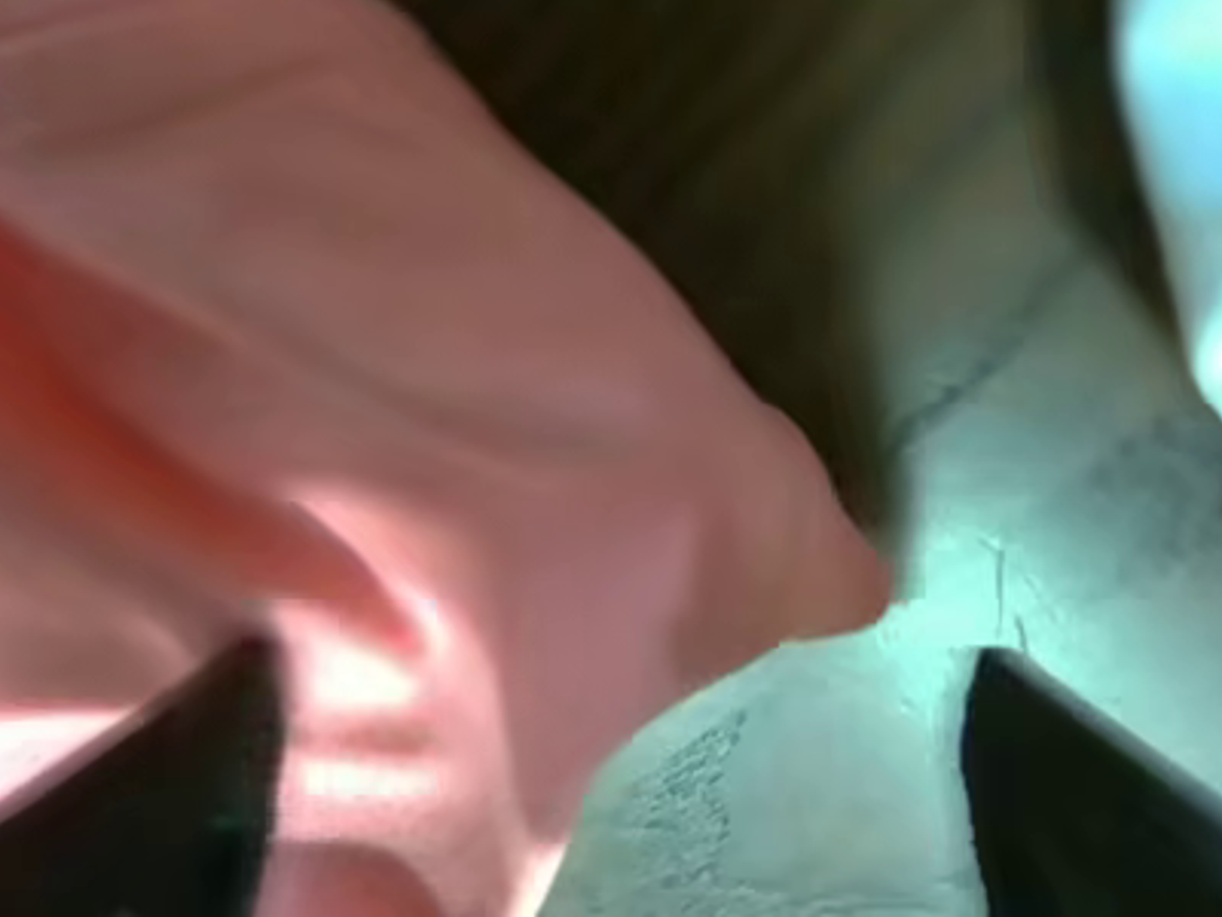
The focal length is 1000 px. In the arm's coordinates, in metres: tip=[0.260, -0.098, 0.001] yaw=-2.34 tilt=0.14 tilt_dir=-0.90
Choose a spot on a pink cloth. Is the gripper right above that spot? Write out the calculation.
Pink cloth: at (160, 383)
Going straight down, the gripper lands at: (620, 668)
Error right in the image ≈ -0.045 m
Error up in the image ≈ 0.031 m
Image right, in the arm's axes = (cos(yaw), sin(yaw)) = (cos(-2.34), sin(-2.34)) = (-0.696, -0.718)
Image up, in the arm's axes = (-sin(yaw), cos(yaw)) = (0.718, -0.696)
Move = error right × image right + error up × image up = -0.045 × (-0.696, -0.718) + 0.031 × (0.718, -0.696) = (0.054, 0.011) m
New position = tip + move = (0.260, -0.098) + (0.054, 0.011) = (0.314, -0.087) m
Length of the move = √(0.054² + 0.011²) = 0.055 m
Lined up (within 0.02 m)? 0.055 ≥ 0.02, so no
